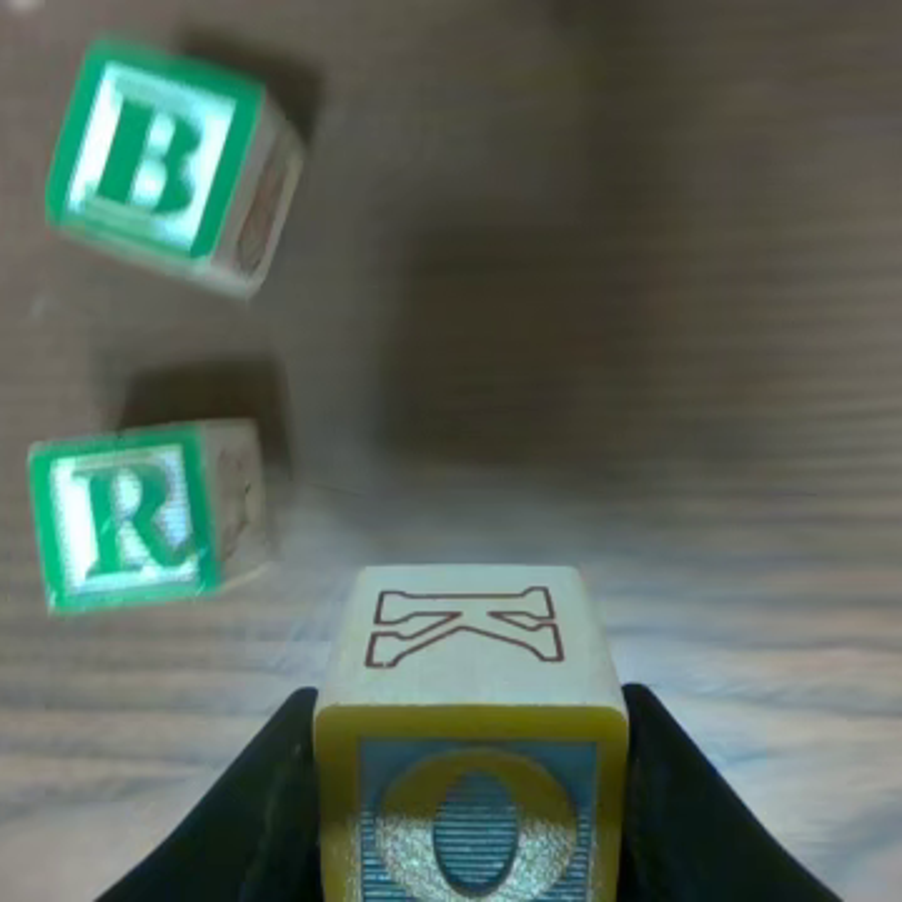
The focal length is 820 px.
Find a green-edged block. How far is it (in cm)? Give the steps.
Position in the image: (149, 497)
Edges: (39, 531), (265, 500)
Apparent size = √((265 − 39)² + (531 − 500)²) = 228 px
True size ≈ 4.0 cm
Depth = focal length × true size ÷ apparent size = 820 × 4.0 ÷ 228 = 14.4 cm
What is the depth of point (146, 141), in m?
0.130
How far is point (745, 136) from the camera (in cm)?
15.3
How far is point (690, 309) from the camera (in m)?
0.156
